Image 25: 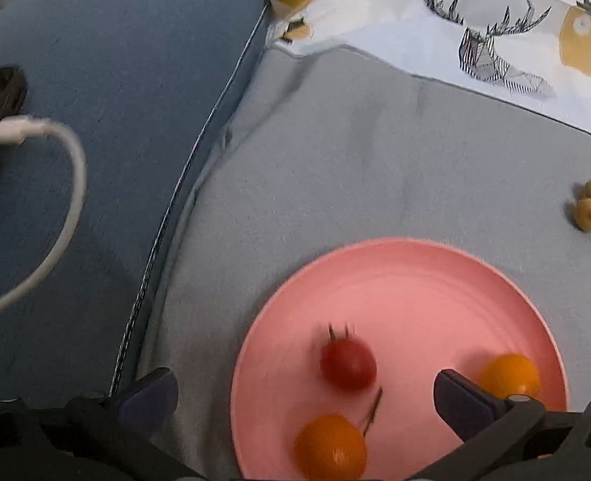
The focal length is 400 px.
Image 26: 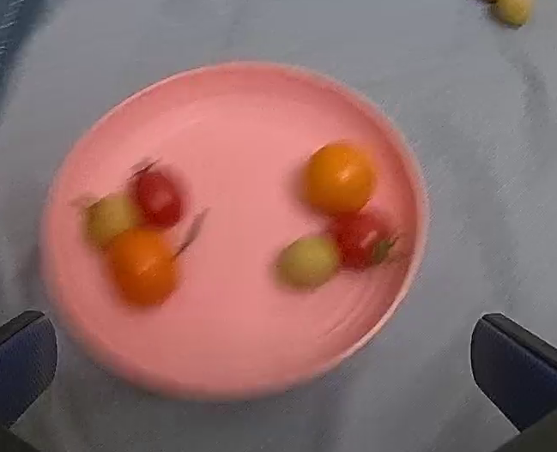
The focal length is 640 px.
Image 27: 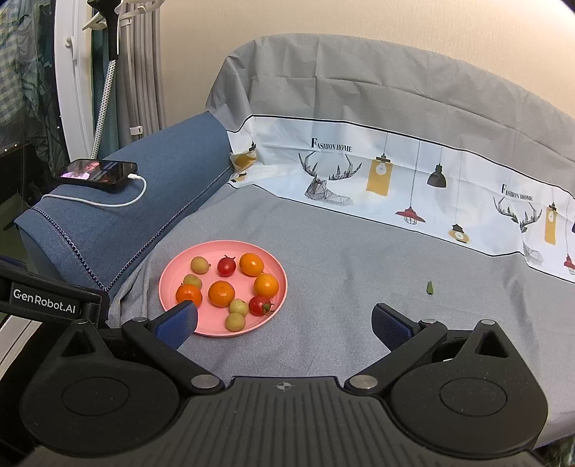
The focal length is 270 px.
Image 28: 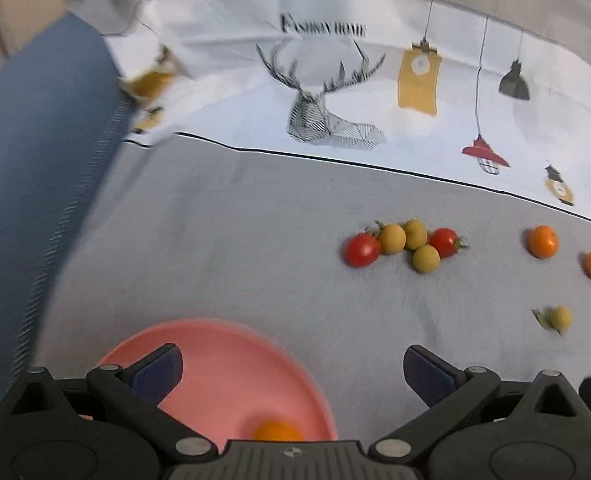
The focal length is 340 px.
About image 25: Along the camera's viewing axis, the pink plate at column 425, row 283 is 238mm out.
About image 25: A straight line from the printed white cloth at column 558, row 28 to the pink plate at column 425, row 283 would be 440mm long.
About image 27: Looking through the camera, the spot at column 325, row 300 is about 413mm away.
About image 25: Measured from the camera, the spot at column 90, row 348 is 163mm away.
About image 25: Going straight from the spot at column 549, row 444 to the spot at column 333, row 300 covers 165mm.
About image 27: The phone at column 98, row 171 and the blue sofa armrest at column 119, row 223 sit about 106mm from each other.
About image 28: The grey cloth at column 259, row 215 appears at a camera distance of 338mm.
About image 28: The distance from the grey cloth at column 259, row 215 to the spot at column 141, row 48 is 273mm.
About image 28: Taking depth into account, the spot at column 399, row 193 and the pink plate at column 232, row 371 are 256mm apart.
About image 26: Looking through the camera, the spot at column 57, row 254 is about 318mm away.
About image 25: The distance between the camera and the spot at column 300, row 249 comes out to 252mm.
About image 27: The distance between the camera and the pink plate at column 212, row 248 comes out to 466mm.
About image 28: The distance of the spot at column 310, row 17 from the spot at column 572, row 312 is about 504mm.
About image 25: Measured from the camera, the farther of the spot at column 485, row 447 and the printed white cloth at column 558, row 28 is the printed white cloth at column 558, row 28.
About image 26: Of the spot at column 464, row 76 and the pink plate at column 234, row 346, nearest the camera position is the pink plate at column 234, row 346.
